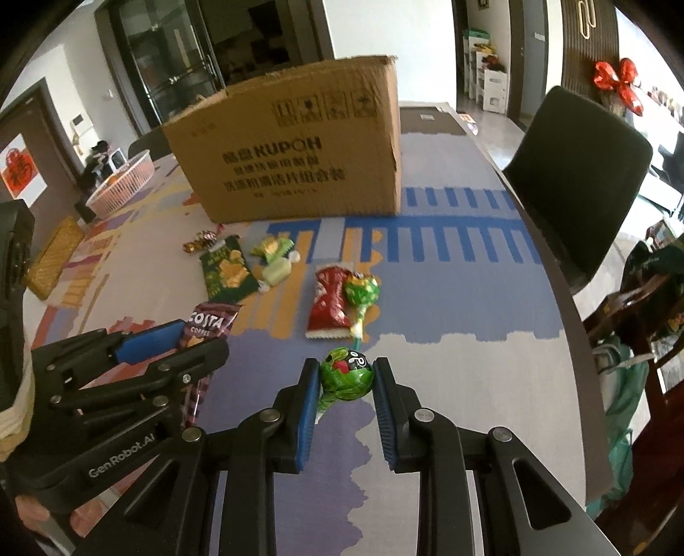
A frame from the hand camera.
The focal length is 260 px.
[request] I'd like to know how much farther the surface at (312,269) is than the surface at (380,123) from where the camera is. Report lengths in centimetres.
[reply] roughly 6.1 centimetres
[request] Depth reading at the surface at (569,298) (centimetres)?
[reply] roughly 16.9 centimetres
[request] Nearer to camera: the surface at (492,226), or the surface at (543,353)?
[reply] the surface at (543,353)
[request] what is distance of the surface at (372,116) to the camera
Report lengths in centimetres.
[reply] roughly 16.7 centimetres
